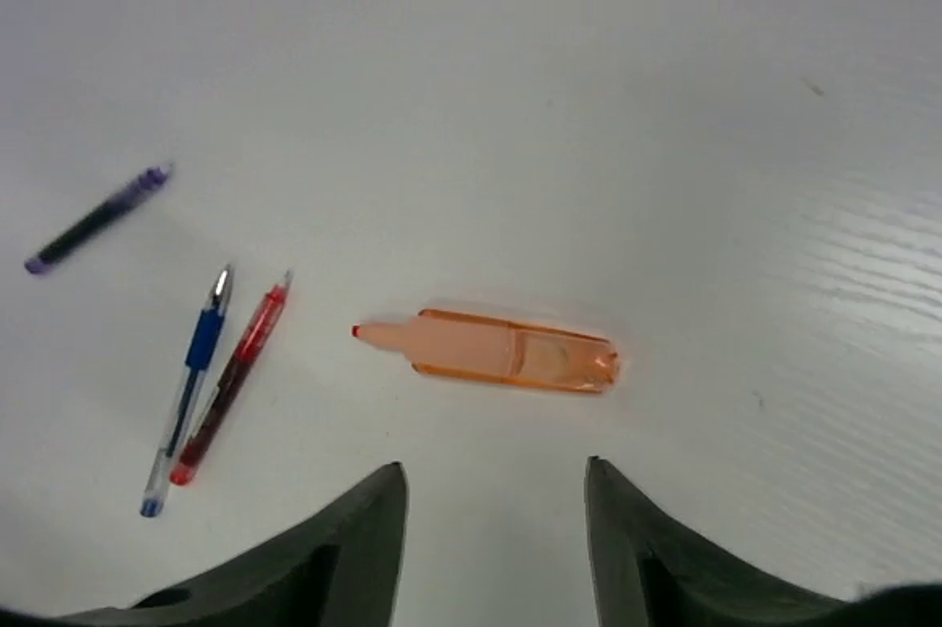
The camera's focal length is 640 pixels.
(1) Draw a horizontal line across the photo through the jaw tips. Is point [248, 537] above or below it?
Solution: below
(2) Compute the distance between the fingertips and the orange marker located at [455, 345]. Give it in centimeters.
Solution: 10.8 cm
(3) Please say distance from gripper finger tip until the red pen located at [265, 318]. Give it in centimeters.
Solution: 19.0 cm
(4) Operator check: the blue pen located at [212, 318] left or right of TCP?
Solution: left
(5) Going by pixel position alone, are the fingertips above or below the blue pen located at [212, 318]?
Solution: below
